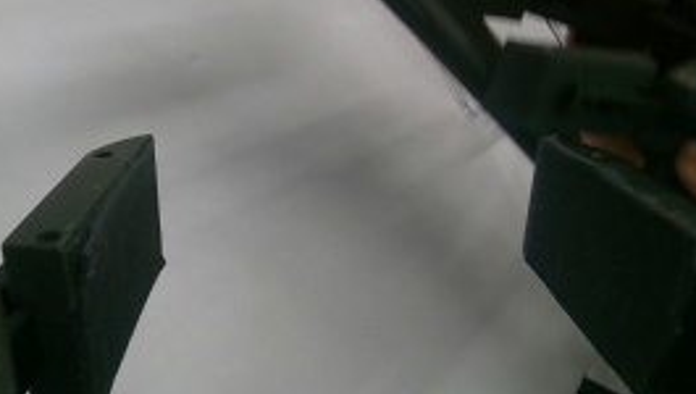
Prompt: Give the range difference of point <337, 80> relative to point <245, 227>. In centimetres, please.
Response: The depth gap between point <245, 227> and the farther point <337, 80> is 6.9 cm.

Prompt: Depth check: which is nearer the camera, point <258, 229> or point <468, 85>?
Response: Looking at point <258, 229> and point <468, 85>, the camera sits closer to point <468, 85>.

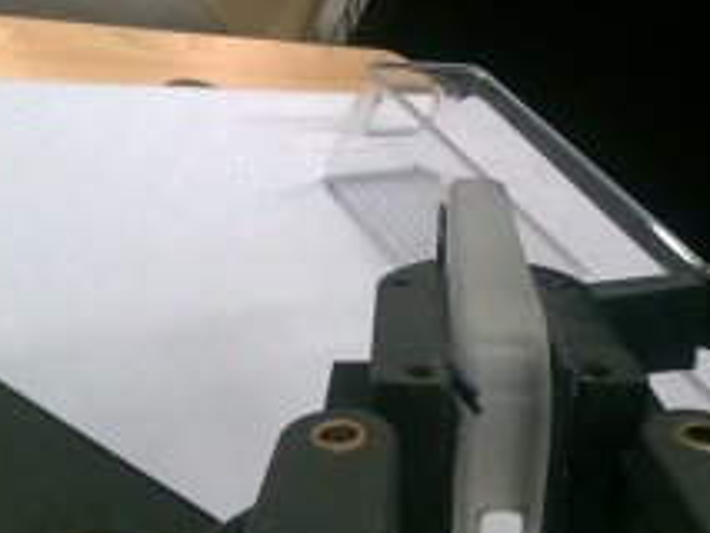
Prompt: Give the range difference of point <508, 18> relative to point <125, 354>. In centimetres, please.
Response: The depth gap between point <125, 354> and the farther point <508, 18> is 111.0 cm.

Prompt: Depth check: which is nearer the camera, point <71, 201> or point <88, 511>?
Response: Looking at point <71, 201> and point <88, 511>, the camera sits closer to point <88, 511>.

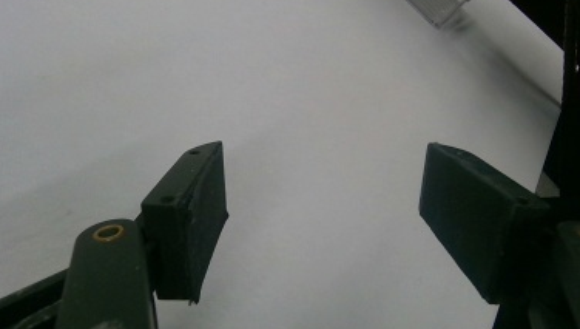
Prompt: Give the range difference of point <352, 102> relative to point <3, 54>. In centimetres, please.
Response: The depth gap between point <3, 54> and the farther point <352, 102> is 8.3 cm.

Prompt: Depth check: which is nearer the camera, point <387, 280> or point <539, 284>?
Response: Looking at point <387, 280> and point <539, 284>, the camera sits closer to point <539, 284>.

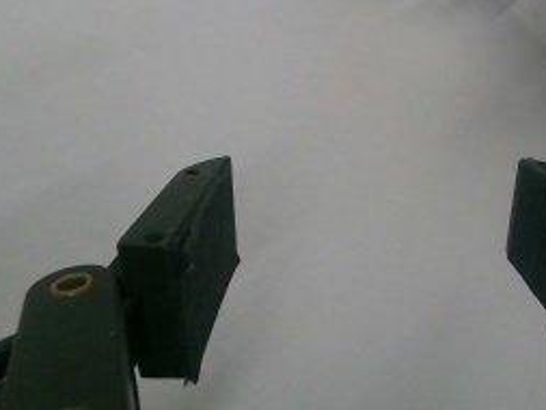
Prompt: Depth check: which is nearer the camera, point <465, 311> or point <104, 223>?
Response: Looking at point <465, 311> and point <104, 223>, the camera sits closer to point <104, 223>.

